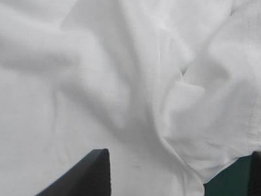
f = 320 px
If you want to line up with the bare cover located at (229, 91), is it a left or a right move? right
Along the direction of approach, how far does the bare cover located at (229, 91) lie ahead of the tips? ~10.8 centimeters
